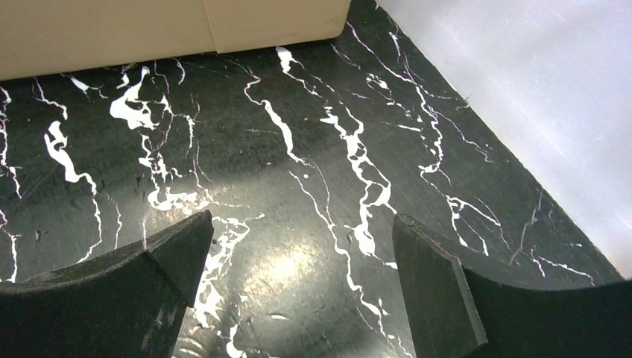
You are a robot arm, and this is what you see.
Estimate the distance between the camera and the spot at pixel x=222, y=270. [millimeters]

Looks like 200mm.

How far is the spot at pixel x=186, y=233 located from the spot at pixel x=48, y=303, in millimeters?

It comes to 63mm.

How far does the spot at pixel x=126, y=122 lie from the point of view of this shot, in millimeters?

The camera is 233mm from the spot at pixel x=126, y=122.

